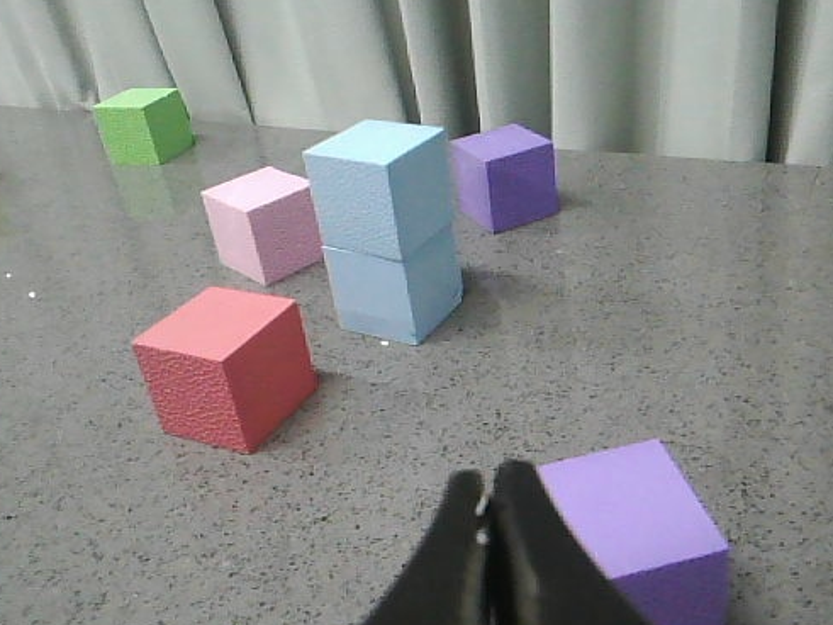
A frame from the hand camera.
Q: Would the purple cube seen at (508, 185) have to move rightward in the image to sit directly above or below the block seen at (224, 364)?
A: No
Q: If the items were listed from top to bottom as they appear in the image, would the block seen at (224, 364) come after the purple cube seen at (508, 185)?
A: Yes
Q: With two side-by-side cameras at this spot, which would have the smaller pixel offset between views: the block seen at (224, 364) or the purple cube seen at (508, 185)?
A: The purple cube
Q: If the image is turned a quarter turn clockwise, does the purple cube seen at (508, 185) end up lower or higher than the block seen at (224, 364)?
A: Lower
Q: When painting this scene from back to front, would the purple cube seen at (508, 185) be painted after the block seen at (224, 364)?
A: No
